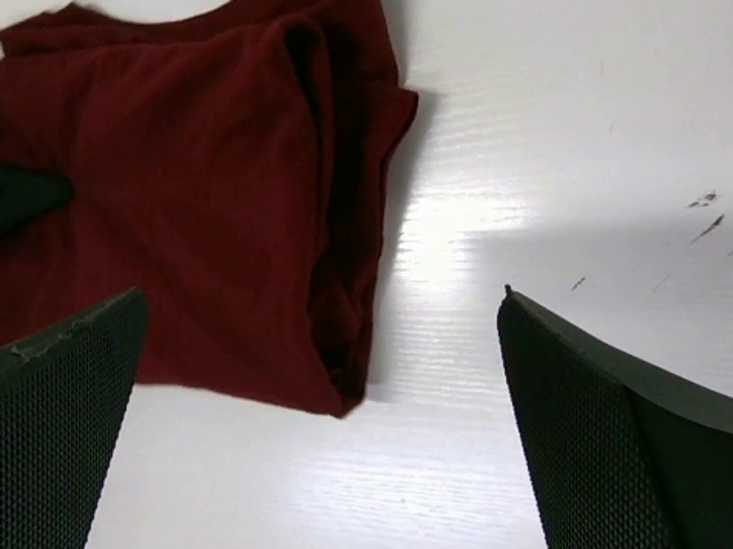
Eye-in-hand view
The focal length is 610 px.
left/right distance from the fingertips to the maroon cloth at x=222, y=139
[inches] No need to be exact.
2 in left
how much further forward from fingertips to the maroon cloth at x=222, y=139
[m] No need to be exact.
Approximately 0.15 m
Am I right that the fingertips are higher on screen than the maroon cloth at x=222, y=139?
No
